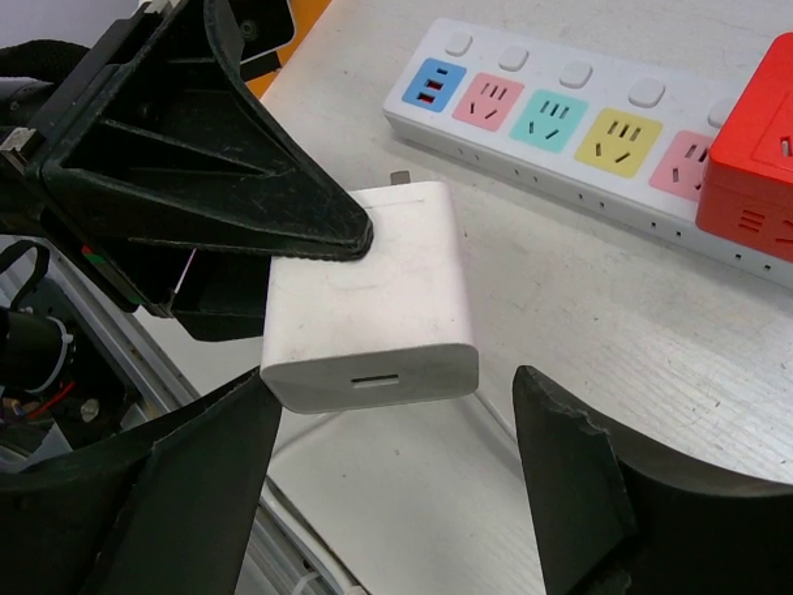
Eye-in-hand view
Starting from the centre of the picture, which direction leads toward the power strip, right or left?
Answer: right
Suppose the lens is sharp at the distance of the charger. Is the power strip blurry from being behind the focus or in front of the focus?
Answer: behind the focus
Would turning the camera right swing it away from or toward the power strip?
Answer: toward
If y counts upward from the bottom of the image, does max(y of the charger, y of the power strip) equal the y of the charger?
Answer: no
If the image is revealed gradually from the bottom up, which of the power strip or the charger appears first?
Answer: the charger
